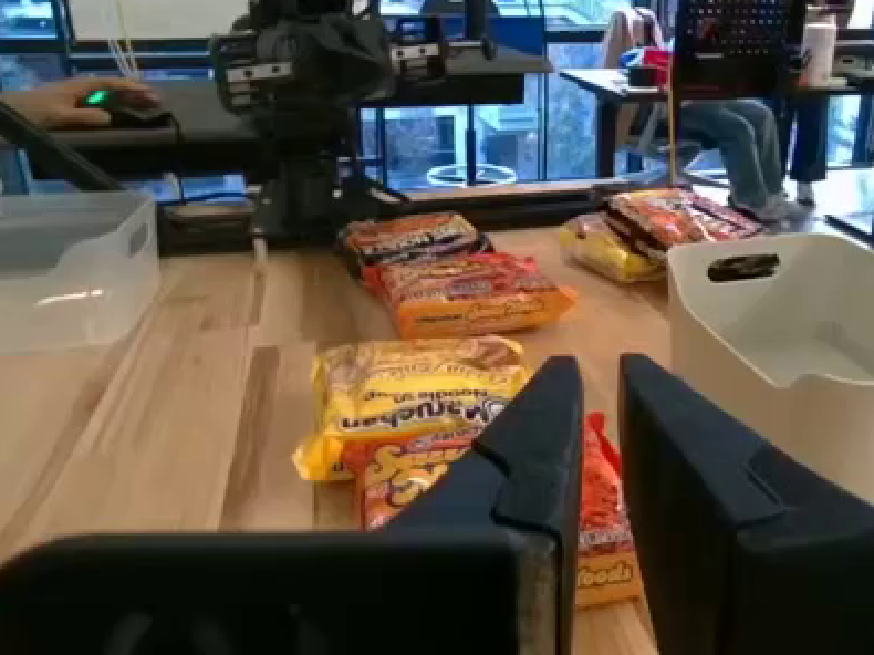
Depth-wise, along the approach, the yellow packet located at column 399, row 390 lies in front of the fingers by 23.8 centimeters.
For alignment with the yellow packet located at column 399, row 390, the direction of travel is left.
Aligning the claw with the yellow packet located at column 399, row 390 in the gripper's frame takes 8.5 centimeters left and 14.2 centimeters down.
